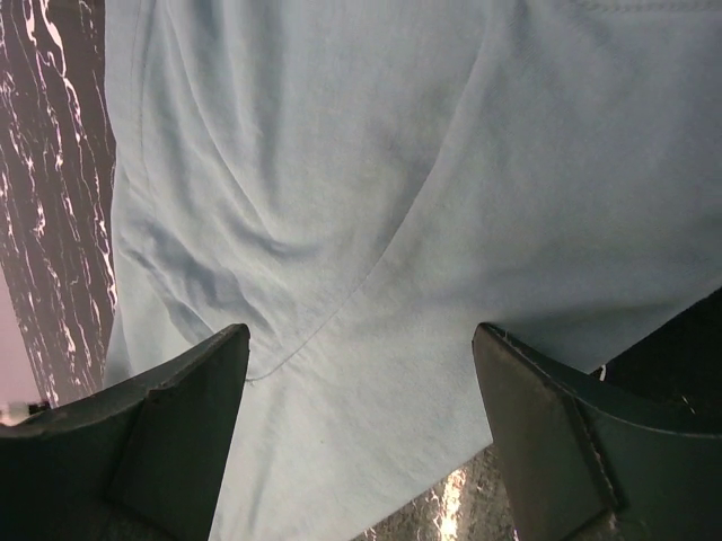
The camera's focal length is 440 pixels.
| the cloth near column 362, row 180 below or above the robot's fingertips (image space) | above |
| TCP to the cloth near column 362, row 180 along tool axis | 5 centimetres |
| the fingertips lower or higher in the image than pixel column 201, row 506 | higher |
